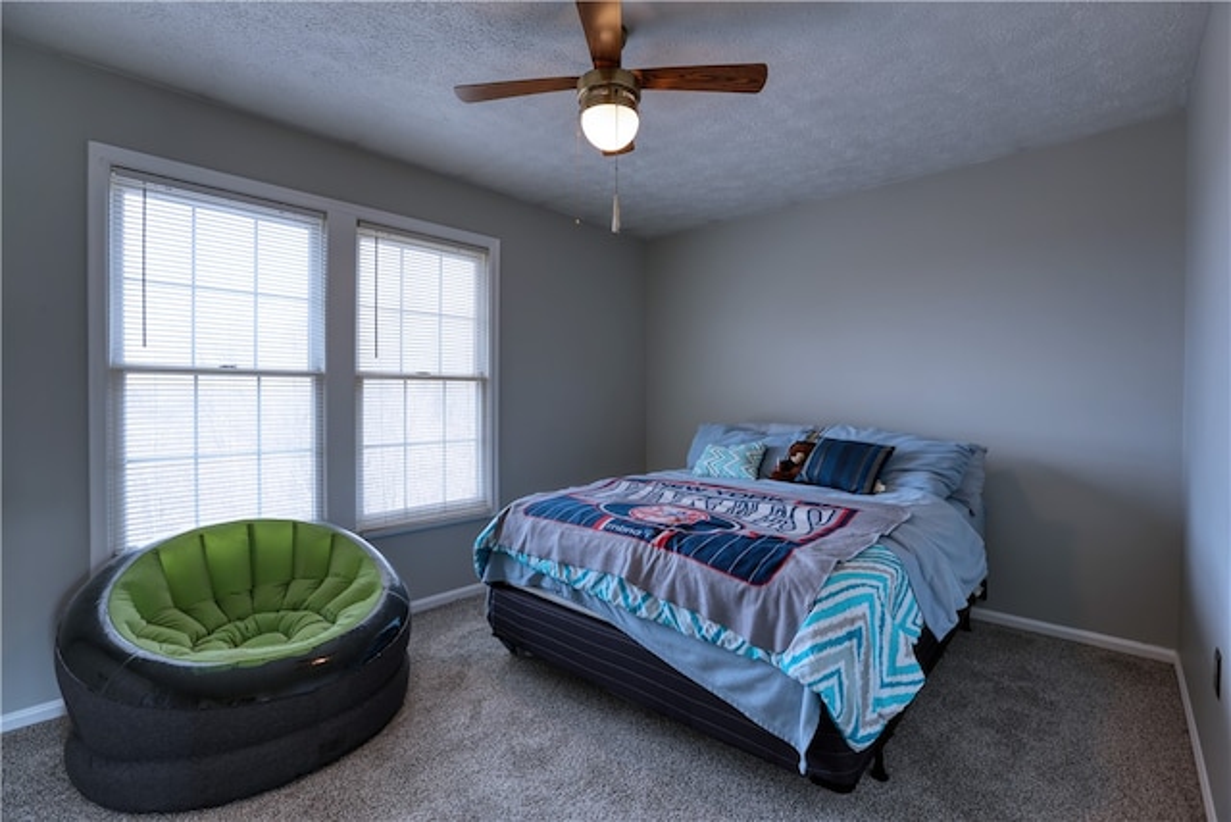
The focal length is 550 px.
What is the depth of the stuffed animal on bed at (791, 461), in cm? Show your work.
Endpoints: (805, 439), (782, 481)
True size ≈ 29.0 cm
Size in the image = √((805 - 782)² + (481 - 439)²) = 48 px
Depth = focal length · true size / size in the image = 550 · 29.0 / 48 = 332.3 cm
